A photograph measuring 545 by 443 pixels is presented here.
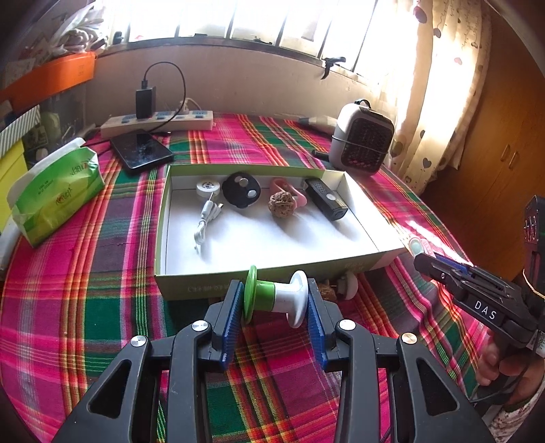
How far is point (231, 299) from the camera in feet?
0.320

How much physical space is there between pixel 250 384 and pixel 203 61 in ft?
2.085

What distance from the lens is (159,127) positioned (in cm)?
34.1

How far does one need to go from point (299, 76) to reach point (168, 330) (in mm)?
666

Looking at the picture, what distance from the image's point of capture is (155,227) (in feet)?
0.622

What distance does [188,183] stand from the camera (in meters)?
0.232

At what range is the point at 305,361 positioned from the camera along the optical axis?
137mm

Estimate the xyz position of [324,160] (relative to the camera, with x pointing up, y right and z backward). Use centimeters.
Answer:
(14.3, 10.4, -39.5)

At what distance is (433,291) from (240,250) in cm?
25.0

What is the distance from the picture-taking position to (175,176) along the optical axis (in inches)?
8.67

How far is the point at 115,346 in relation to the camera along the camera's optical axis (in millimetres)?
106

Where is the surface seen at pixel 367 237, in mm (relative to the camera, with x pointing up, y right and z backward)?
(-7, 123, -252)

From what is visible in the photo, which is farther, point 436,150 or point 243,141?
point 436,150

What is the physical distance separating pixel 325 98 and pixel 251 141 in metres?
0.384

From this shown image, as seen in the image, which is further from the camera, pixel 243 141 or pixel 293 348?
pixel 243 141

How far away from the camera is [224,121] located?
1.464ft

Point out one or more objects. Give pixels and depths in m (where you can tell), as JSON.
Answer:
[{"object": "white cable", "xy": [206, 222]}, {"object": "green-edged white box", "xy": [250, 244], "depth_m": 0.202}, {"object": "dark phone", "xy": [143, 153], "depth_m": 0.263}, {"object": "black round fob", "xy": [240, 194], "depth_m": 0.230}, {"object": "walnut", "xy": [280, 203], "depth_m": 0.219}, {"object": "green tissue pack", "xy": [57, 194]}]
